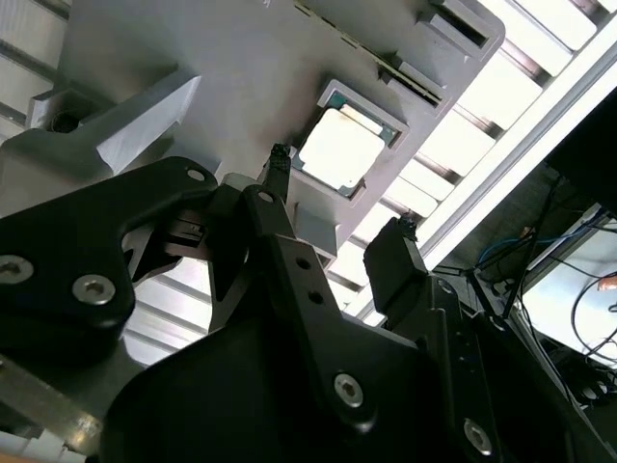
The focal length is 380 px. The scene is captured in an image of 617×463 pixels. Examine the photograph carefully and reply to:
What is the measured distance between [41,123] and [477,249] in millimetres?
1375

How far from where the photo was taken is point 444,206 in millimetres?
283

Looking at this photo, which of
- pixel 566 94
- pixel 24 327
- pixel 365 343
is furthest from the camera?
pixel 566 94

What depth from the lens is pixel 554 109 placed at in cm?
24.4

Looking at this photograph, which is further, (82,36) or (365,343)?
(82,36)

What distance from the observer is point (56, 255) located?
0.07 meters

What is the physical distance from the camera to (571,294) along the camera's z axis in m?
1.25

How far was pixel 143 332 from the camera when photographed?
1.185ft

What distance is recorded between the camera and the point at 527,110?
24.4 cm

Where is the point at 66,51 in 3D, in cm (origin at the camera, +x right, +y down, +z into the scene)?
(-14.3, -10.6, 22.5)

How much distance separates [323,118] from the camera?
0.23 metres

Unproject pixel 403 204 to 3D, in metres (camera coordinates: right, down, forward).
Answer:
(0.071, -0.019, 0.283)

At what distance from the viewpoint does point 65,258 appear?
0.216 feet

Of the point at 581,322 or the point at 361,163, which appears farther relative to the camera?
the point at 581,322

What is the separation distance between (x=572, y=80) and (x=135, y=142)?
0.836 ft

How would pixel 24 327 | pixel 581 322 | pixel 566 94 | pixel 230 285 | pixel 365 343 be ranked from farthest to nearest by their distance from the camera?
pixel 581 322 → pixel 566 94 → pixel 230 285 → pixel 365 343 → pixel 24 327

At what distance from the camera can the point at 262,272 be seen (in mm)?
88

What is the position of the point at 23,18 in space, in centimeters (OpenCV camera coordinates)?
(-16.5, -12.3, 22.1)

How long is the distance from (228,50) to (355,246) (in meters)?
0.17

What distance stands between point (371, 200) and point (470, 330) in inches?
7.10

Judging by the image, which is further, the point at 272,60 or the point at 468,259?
the point at 468,259

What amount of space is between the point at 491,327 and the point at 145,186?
0.10m

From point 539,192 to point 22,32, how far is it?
135.9 centimetres
